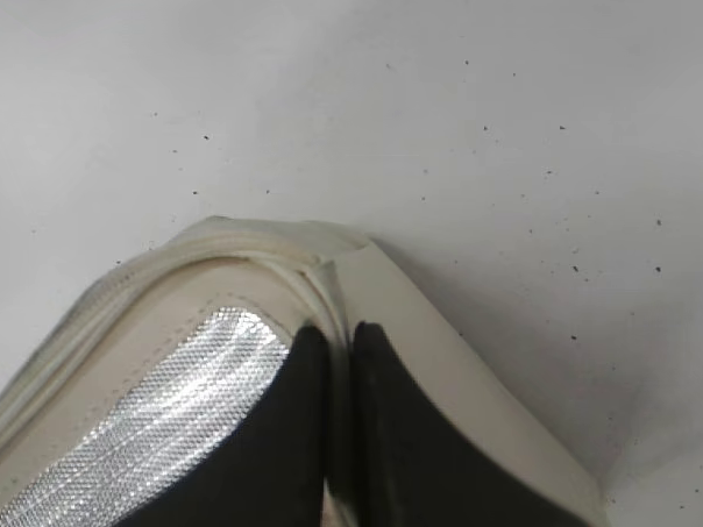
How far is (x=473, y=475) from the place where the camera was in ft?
0.225

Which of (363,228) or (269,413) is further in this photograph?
(363,228)

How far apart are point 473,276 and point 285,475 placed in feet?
0.553

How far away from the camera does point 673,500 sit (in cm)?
21.4

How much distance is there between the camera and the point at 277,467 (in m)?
0.071

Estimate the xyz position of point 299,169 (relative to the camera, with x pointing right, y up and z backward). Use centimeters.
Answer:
(-2.2, 4.1, -24.6)

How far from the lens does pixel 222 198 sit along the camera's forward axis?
10.11 inches

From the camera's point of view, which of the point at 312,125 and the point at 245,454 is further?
the point at 312,125

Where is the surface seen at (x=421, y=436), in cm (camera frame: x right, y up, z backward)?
(0.9, -2.3, -7.7)

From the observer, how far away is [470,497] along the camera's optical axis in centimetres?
6.3

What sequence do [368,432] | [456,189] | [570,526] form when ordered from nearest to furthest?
[570,526]
[368,432]
[456,189]

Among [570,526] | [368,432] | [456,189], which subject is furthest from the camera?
[456,189]

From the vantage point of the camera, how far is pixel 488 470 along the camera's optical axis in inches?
2.75

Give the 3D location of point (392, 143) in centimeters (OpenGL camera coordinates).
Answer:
(1.7, 5.0, -23.4)

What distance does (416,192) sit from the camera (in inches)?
9.13

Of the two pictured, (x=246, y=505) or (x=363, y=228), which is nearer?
(x=246, y=505)

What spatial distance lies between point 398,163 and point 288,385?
6.21 inches

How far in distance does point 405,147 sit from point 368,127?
0.018 meters

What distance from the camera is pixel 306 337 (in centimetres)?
10.7

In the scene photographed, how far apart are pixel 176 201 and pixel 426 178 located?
0.117 m

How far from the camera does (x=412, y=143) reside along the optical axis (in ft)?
0.761
